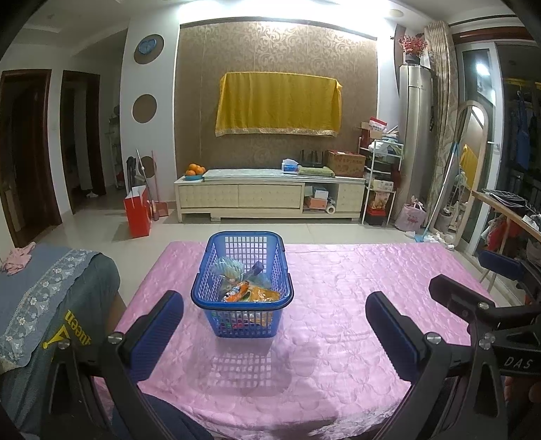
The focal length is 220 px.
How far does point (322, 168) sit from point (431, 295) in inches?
72.01

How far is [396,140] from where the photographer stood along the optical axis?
64.04 inches

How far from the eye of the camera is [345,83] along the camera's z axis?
67.82 inches

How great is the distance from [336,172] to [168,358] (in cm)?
184.9

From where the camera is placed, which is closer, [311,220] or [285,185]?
[285,185]

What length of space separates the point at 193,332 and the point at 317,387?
27.3 centimetres

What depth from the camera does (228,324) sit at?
358mm

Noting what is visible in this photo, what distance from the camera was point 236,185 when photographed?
5.777 ft

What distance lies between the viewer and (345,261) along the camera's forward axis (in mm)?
654

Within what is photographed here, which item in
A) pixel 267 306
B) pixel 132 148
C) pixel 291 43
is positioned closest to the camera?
pixel 267 306

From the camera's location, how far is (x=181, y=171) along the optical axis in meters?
2.054

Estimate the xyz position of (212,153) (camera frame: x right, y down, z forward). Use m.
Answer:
(-0.570, -0.651, 1.994)

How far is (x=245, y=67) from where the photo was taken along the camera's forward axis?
5.401ft

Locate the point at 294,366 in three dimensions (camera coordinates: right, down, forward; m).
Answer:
(0.044, 0.270, 0.329)

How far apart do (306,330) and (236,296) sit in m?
0.166

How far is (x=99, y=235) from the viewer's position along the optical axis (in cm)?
156.6

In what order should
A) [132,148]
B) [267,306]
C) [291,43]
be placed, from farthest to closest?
[132,148] → [291,43] → [267,306]

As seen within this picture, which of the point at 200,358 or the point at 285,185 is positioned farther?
the point at 285,185

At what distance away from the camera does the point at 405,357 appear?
0.059 metres

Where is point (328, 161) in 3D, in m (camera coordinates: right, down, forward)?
(0.545, -0.552, 1.912)

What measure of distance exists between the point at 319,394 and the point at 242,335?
190 millimetres

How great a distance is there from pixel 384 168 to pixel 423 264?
53.41 inches

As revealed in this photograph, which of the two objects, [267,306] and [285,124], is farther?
[285,124]
